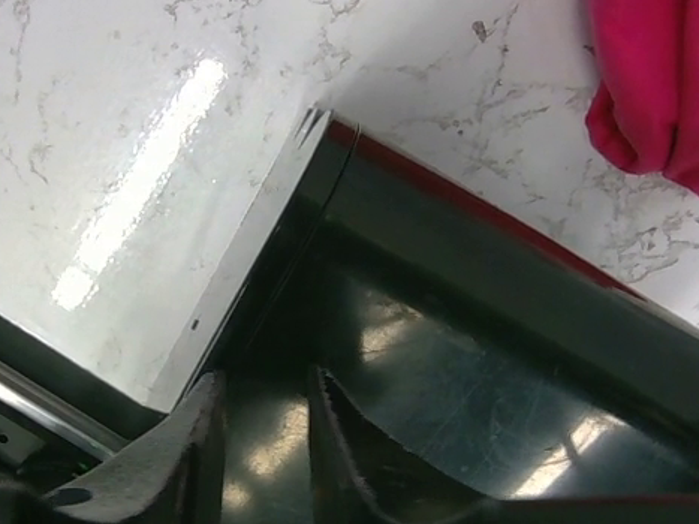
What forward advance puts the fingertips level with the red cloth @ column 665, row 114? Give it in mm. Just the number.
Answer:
153
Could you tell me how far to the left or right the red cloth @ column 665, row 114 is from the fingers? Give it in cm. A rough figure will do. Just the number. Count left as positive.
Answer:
-18
